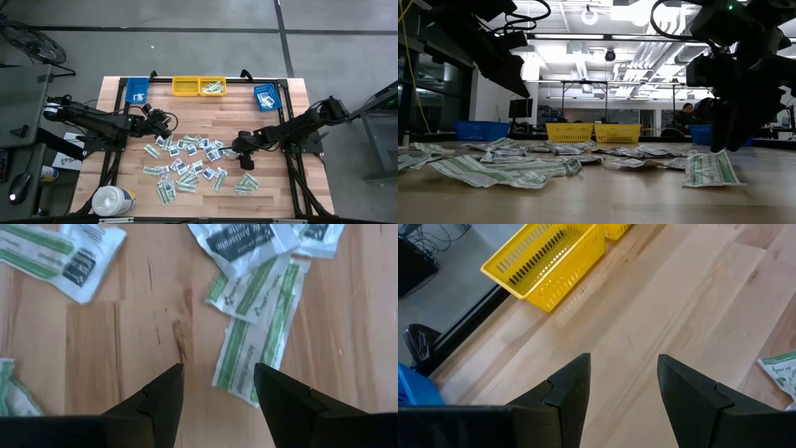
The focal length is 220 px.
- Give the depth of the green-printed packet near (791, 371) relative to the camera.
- Seen from the camera, the green-printed packet near (791, 371) lies at a depth of 17.8 cm.
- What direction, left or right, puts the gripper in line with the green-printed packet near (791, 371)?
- Compared with the jaws, the green-printed packet near (791, 371) is off to the right.
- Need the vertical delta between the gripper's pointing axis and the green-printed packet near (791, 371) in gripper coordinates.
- Looking through the wrist camera, the vertical separation between the gripper's forward line and the green-printed packet near (791, 371) is 3.8 cm down.
